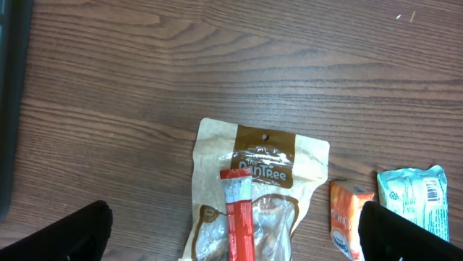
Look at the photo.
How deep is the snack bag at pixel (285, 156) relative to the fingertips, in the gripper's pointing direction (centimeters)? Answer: About 15.5 centimeters.
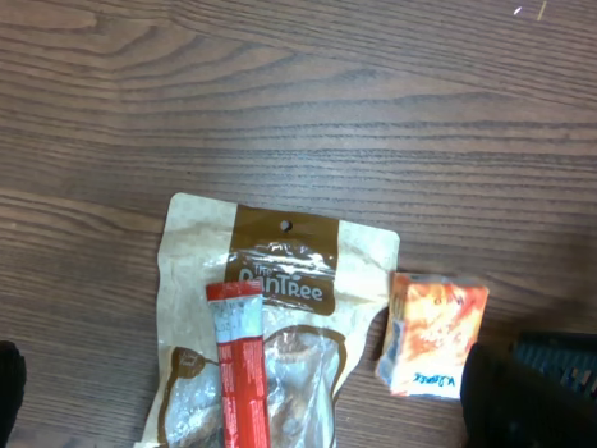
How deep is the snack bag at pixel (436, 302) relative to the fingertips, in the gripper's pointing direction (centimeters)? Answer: About 13.7 centimeters.
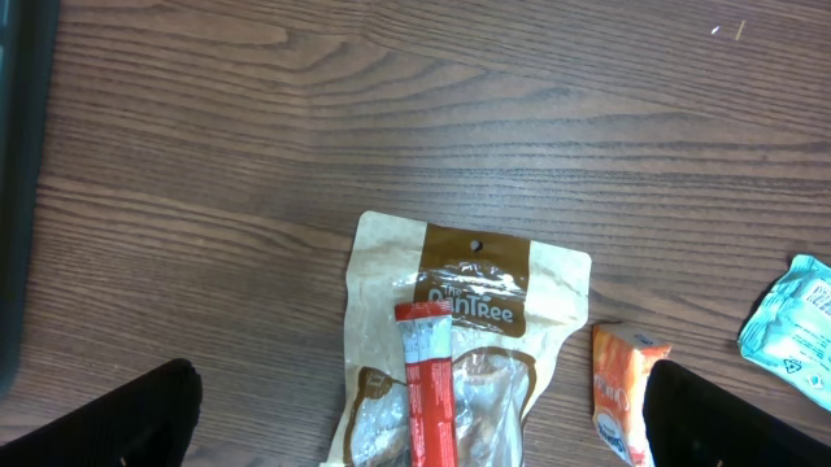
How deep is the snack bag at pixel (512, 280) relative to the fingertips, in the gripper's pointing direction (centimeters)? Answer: About 15.5 centimeters.
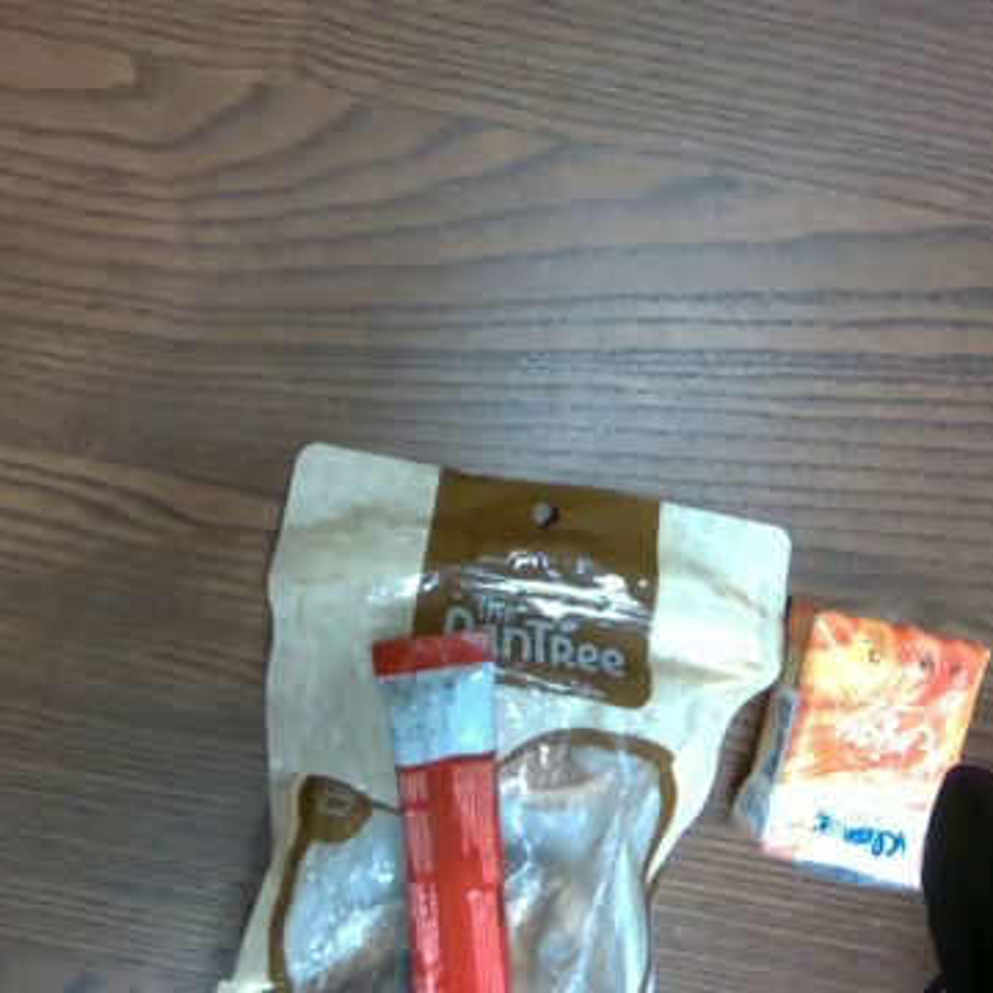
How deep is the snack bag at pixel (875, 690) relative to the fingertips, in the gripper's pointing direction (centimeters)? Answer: About 13.6 centimeters.
